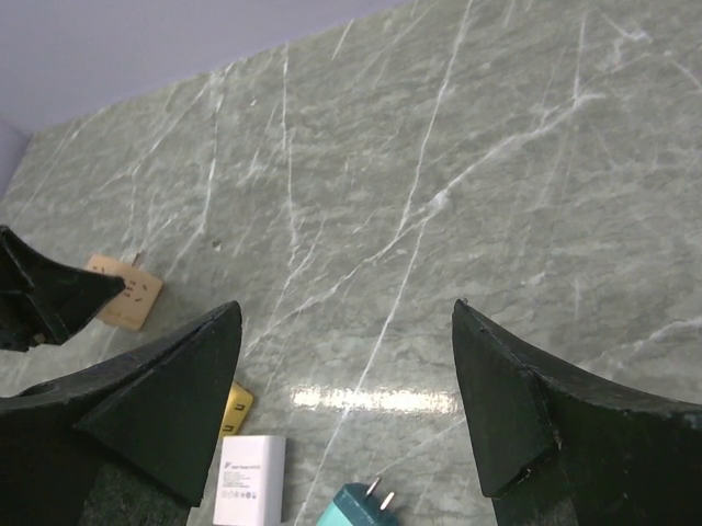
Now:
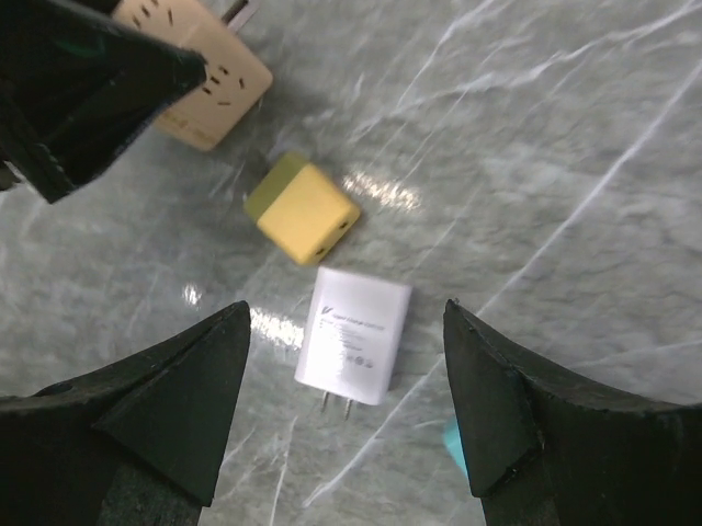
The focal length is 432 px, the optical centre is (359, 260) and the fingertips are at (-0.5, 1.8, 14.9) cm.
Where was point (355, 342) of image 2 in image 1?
[245, 482]
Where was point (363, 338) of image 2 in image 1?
[249, 477]
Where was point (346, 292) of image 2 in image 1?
[238, 448]
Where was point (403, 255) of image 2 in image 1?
[281, 418]
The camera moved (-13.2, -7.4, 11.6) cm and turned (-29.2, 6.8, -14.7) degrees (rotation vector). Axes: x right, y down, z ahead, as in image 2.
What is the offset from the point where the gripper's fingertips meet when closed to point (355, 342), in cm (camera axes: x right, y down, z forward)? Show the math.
In image 1: (245, 482)
Lens distortion: small
Corrected for the turn = (245, 482) rotated by (29.2, -6.8, 14.7) degrees = (179, 211)
Parallax in x = 179 − 355 = -176 px
Pixels from centre = 179 − 359 = -180 px
Depth = (focal length × move right − pixels from centre × move ahead) ÷ parallax = (432 × (-13.2) − (-180) × 11.6) ÷ (-176) = (-5702.4 − (-2088)) ÷ (-176) = -3614.4 ÷ (-176) = 20.5 cm
Right of the camera = (x − centre x) × depth ÷ focal length = (355 − 359) × 20.5 ÷ 432 = -0.2 cm
Down from the camera = (y − centre y) × depth ÷ focal length = (342 − 260) × 20.5 ÷ 432 = 3.9 cm
From the fingertips = (right, down, depth) − fingertips = (-0.2, 3.9, 20.5) − (-0.5, 1.8, 14.9) = (0.3, 2.1, 5.6) cm
Is that point where the fingertips would close? no
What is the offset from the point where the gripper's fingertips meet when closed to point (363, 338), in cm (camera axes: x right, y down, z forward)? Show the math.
In image 1: (249, 477)
Lens distortion: small
Corrected for the turn = (249, 477) rotated by (29.2, -6.8, 14.7) degrees = (183, 208)
Parallax in x = 183 − 363 = -180 px
Pixels from centre = 183 − 359 = -176 px
Depth = (focal length × move right − pixels from centre × move ahead) ÷ parallax = (432 × (-13.2) − (-176) × 11.6) ÷ (-180) = (-5702.4 − (-2041.6)) ÷ (-180) = -3660.8 ÷ (-180) = 20.3 cm
Right of the camera = (x − centre x) × depth ÷ focal length = (363 − 359) × 20.3 ÷ 432 = 0.2 cm
Down from the camera = (y − centre y) × depth ÷ focal length = (338 − 260) × 20.3 ÷ 432 = 3.7 cm
From the fingertips = (right, down, depth) − fingertips = (0.2, 3.7, 20.3) − (-0.5, 1.8, 14.9) = (0.7, 1.9, 5.4) cm
Is that point where the fingertips would close? no
